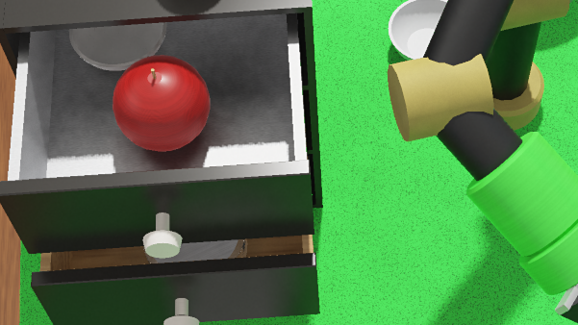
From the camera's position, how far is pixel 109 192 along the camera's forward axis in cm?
79.6

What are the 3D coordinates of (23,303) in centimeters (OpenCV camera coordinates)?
(-25.0, 13.3, 108.2)

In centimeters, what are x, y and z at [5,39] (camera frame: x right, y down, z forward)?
(-21.3, -9.2, 86.6)

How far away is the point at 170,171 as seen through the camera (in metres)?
0.794

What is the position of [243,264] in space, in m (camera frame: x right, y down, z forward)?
(-0.034, 0.077, 0.867)

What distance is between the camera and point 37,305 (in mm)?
1080

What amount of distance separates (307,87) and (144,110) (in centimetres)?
15.0

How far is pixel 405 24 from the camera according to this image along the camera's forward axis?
1211 mm

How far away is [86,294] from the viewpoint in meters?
0.886

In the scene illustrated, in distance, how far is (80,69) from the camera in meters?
0.954

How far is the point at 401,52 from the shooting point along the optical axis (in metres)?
1.169

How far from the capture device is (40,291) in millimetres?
878

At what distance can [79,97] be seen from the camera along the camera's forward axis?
0.939 m
